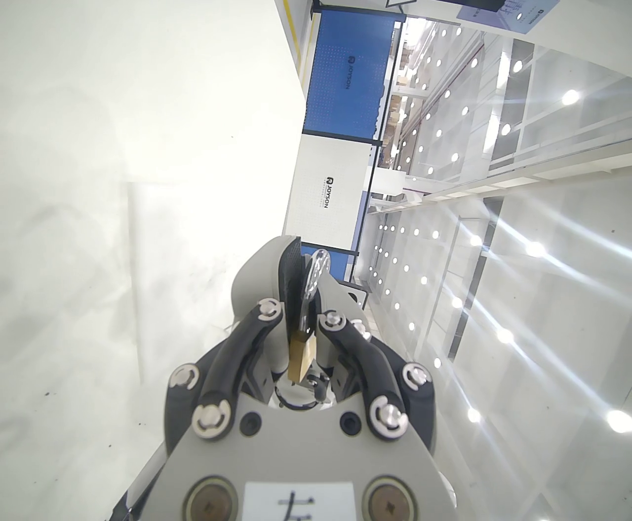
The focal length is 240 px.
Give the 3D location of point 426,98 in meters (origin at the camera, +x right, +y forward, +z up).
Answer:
(3.574, 6.826, 4.858)

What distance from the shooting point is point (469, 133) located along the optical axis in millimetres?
5603

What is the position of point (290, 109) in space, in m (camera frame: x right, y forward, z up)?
(-0.036, 0.492, 0.320)

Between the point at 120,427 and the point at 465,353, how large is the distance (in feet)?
21.94

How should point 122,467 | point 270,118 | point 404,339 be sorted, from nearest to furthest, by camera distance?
point 122,467, point 270,118, point 404,339

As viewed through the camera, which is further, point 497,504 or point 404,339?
point 404,339

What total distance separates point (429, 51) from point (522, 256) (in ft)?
20.58

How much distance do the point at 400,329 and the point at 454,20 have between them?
7.13m

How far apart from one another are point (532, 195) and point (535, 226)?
25.21 inches

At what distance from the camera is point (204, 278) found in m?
0.30

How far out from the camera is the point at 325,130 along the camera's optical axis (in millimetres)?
2877

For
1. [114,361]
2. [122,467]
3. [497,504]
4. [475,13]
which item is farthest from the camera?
[497,504]

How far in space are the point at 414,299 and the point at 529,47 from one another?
20.974 ft

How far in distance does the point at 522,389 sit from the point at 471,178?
4558mm

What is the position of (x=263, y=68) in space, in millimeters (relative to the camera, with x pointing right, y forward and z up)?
(-62, 322, 271)

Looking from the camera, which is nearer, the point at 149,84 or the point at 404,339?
the point at 149,84

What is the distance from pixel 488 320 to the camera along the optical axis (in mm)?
4856

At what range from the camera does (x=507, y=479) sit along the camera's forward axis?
3.94 m

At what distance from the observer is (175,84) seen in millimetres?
181

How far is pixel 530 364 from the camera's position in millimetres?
3945

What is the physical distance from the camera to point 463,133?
226.92 inches

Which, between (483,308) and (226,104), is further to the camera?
(483,308)

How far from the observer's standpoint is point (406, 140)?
754.2 centimetres
